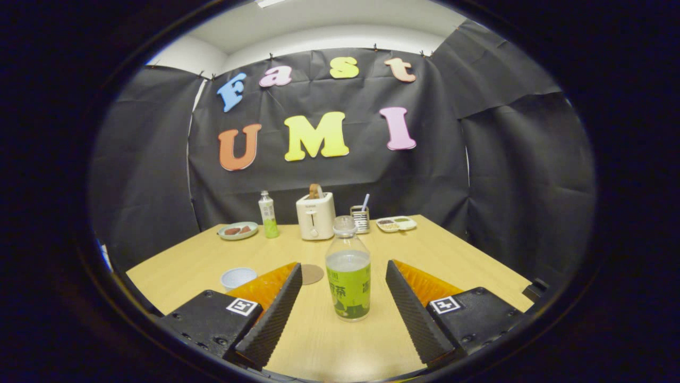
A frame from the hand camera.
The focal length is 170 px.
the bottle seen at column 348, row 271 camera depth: 18.9 centimetres
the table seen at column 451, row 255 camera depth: 36.6 centimetres
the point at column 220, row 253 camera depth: 45.1 centimetres
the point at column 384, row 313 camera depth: 22.2 centimetres
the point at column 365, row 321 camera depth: 20.7 centimetres
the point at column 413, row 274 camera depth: 11.3 centimetres
